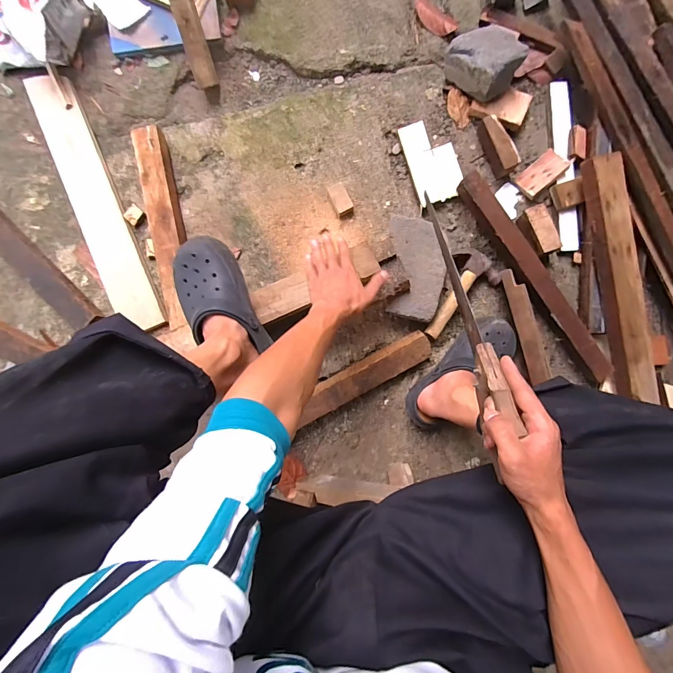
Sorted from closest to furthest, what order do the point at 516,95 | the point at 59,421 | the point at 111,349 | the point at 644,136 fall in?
1. the point at 59,421
2. the point at 111,349
3. the point at 644,136
4. the point at 516,95

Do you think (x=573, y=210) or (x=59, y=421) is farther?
(x=573, y=210)

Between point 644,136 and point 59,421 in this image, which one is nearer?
point 59,421

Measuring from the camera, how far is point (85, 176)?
2.666ft

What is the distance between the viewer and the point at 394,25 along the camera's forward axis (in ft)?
2.636

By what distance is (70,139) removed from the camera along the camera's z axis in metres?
0.822

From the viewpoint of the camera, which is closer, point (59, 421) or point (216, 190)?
point (59, 421)

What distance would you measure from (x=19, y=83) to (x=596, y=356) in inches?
55.83

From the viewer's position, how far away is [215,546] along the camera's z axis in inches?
8.19

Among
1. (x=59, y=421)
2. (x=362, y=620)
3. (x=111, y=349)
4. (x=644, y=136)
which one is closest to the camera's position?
(x=59, y=421)

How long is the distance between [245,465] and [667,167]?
2.890ft

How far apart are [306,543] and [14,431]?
0.902 ft

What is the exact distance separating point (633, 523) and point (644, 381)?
0.422 m

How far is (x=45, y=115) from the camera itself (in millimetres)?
816

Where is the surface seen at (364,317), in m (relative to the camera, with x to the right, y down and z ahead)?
(0.062, -0.041, 0.793)

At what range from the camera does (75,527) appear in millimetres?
236

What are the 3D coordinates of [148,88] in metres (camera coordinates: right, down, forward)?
(-0.439, -0.578, 0.836)

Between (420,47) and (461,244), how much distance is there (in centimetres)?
45.0

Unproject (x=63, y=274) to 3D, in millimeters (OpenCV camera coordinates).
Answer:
(-623, -142, 820)

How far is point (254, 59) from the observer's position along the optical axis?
85.2cm

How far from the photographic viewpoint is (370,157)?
792 mm

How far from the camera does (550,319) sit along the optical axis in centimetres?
73.8

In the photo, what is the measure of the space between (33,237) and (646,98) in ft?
4.238
